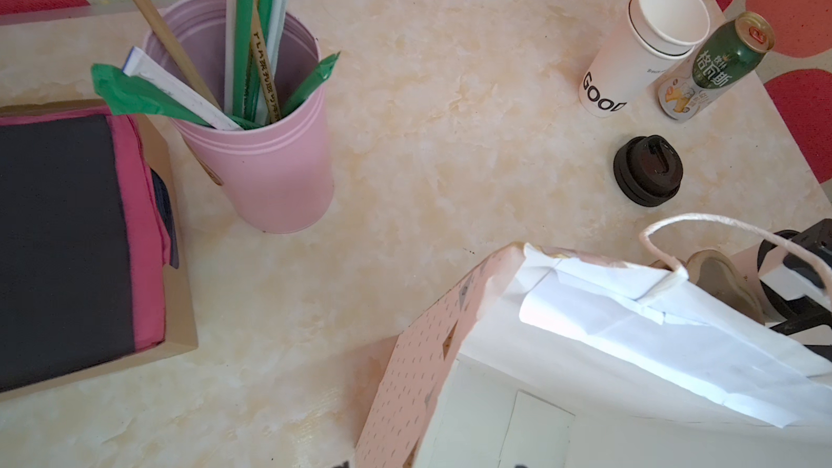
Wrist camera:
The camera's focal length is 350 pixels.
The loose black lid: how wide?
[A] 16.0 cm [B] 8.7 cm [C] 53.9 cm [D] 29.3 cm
[B]
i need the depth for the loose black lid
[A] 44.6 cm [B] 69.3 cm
[A]
